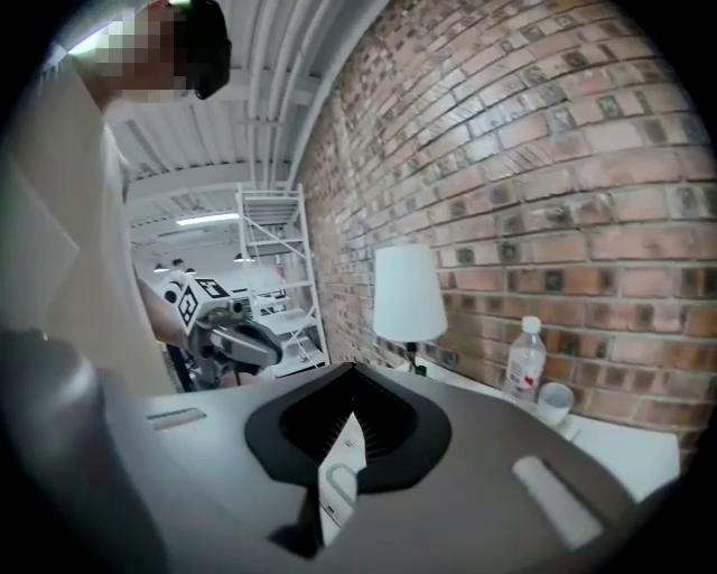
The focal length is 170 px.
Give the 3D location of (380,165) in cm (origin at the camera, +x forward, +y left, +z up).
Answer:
(60.0, -8.7, 48.2)

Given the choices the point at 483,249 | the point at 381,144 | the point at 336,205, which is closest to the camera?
the point at 483,249

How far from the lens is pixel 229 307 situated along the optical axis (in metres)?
0.228

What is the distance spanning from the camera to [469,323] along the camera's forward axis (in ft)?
1.334

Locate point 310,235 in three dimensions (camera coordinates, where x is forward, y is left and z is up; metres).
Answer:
(1.729, 0.511, 0.514)

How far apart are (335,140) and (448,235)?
0.998 m

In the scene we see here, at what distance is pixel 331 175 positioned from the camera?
1.035 meters

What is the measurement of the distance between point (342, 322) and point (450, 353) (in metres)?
0.959

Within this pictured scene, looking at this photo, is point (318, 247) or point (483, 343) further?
point (318, 247)

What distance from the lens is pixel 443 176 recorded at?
15.57 inches

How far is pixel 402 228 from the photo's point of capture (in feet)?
1.893

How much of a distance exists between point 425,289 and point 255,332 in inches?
11.75

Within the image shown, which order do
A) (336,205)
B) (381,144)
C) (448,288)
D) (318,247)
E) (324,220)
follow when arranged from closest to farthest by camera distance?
(448,288)
(381,144)
(336,205)
(324,220)
(318,247)

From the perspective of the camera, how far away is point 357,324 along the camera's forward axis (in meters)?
1.061

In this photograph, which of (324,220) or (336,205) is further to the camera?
(324,220)

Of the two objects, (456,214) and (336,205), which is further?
(336,205)

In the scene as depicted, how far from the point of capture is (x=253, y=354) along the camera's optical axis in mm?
191

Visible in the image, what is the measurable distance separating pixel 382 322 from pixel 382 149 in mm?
658

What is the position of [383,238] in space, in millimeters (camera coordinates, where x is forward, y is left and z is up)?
(681, -103, 190)

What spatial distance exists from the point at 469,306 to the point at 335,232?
95.0 centimetres

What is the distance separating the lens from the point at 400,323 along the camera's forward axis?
30.3 centimetres

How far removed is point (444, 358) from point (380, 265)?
397mm

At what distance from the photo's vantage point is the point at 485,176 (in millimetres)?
300
